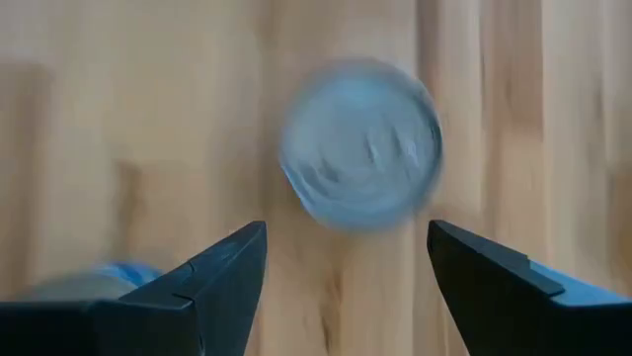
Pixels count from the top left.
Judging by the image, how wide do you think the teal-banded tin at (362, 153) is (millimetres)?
Just about 84 millimetres.

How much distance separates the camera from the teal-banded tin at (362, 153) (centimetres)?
16.7 centimetres from the camera.

